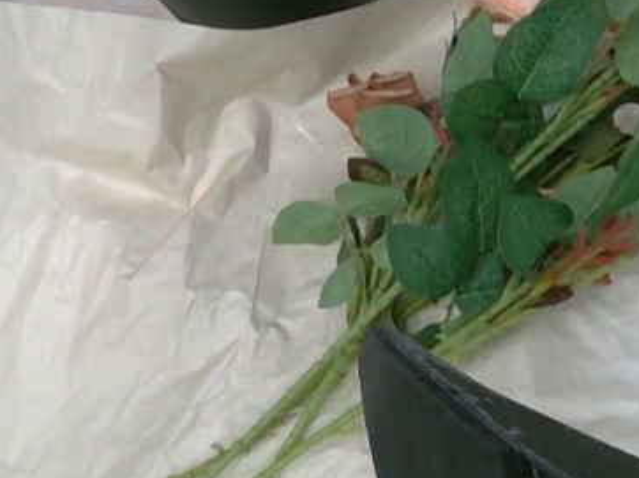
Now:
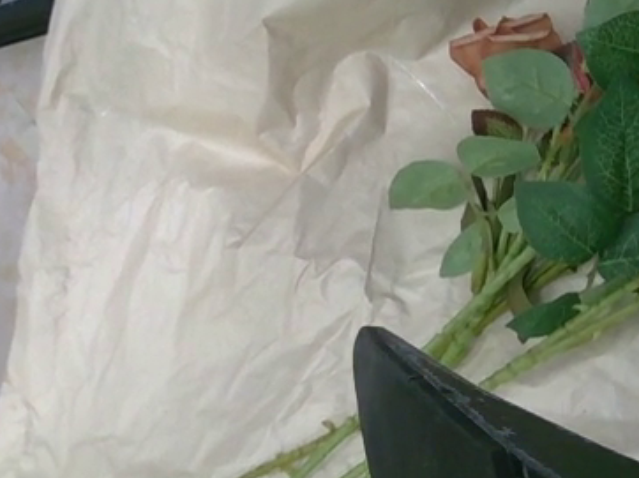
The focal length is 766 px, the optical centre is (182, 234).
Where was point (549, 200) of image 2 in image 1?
[415, 241]
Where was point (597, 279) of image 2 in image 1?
[455, 311]
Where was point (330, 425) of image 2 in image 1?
[219, 448]
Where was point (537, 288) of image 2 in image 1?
[404, 318]
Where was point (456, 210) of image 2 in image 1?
[332, 246]
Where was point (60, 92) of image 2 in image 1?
out of view
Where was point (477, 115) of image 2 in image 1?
[352, 162]
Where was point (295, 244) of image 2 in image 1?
[185, 276]
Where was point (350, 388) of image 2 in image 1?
[237, 412]
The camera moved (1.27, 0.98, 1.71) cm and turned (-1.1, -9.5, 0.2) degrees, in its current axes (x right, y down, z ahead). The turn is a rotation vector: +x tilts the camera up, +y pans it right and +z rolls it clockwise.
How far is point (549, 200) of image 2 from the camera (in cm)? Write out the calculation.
Match in image 1: (415, 241)
Lens distortion: small
Corrected for the turn = (415, 241) rotated by (1.1, 9.5, -0.2) degrees = (563, 225)
Shift in y = 225 - 200 = 25 px
Pixels from centre = 225 - 234 = -9 px
Depth = (focal length * move down - pixels from centre * move ahead) / shift = (766 * 0.98 - (-9) * 1.71) / 25 = (750.68 - (-15.39)) / 25 = 766.07 / 25 = 30.6 cm
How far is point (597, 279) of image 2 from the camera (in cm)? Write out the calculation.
Match in image 1: (455, 311)
Lens distortion: small
Corrected for the turn = (455, 311) rotated by (1.1, 9.5, -0.2) degrees = (608, 300)
Shift in y = 300 - 279 = 21 px
Pixels from centre = 300 - 234 = 66 px
Depth = (focal length * move down - pixels from centre * move ahead) / shift = (766 * 0.98 - 66 * 1.71) / 21 = (750.68 - 112.86) / 21 = 637.82 / 21 = 30.4 cm
